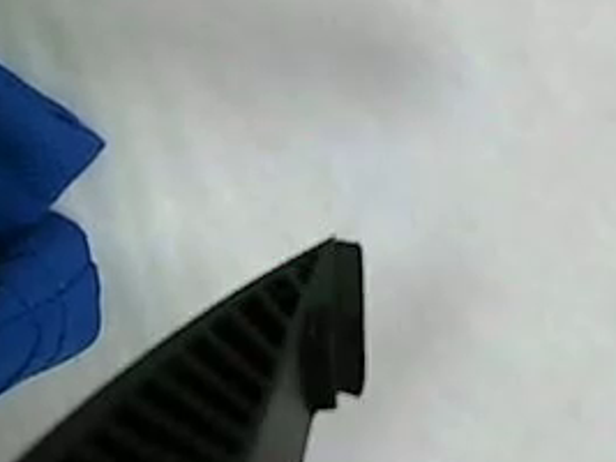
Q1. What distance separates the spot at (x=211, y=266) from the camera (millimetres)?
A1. 177 millimetres

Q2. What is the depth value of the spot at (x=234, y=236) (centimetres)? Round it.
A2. 17 centimetres

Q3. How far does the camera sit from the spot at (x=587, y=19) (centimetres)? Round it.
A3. 15 centimetres

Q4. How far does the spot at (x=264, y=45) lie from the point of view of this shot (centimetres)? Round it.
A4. 16 centimetres

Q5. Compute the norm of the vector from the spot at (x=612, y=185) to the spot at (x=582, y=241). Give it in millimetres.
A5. 11 millimetres

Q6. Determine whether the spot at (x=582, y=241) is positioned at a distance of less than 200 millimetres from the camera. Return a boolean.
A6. true

